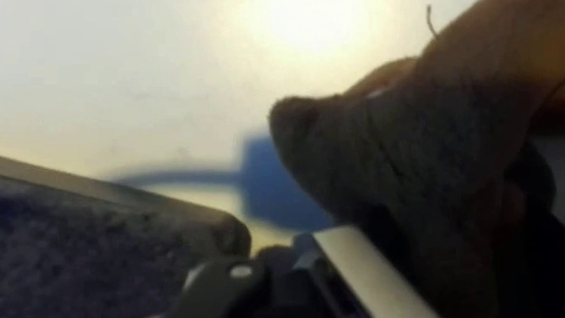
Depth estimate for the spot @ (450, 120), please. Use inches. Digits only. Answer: 4.4
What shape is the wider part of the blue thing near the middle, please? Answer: Roughly rectangular
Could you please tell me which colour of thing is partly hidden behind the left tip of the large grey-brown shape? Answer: A blue thing
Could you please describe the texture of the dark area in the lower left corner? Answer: Mottled and speckled
